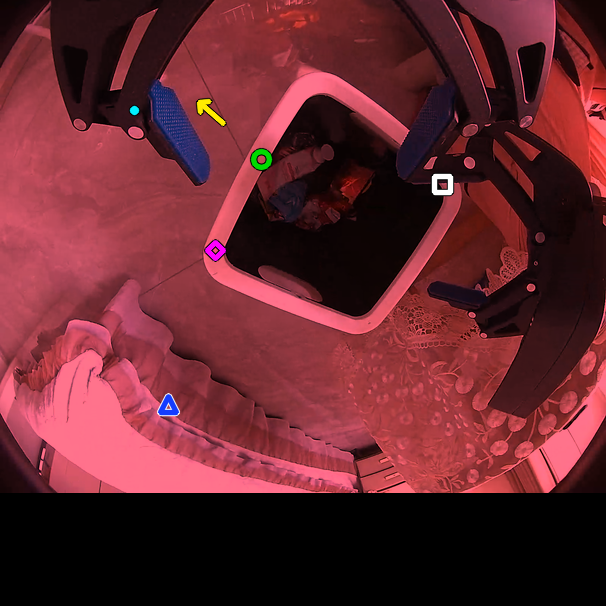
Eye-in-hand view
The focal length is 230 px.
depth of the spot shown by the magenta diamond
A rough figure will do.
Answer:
0.19 m
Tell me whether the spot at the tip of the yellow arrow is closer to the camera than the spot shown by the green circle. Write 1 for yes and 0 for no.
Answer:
0
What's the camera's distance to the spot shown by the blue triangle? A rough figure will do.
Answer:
0.37 m
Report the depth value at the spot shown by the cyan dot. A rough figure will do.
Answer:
0.05 m
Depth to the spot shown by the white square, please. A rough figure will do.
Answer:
0.20 m
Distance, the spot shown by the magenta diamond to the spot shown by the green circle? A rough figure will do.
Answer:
0.08 m
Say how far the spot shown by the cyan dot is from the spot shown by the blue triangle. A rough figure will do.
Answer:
0.58 m
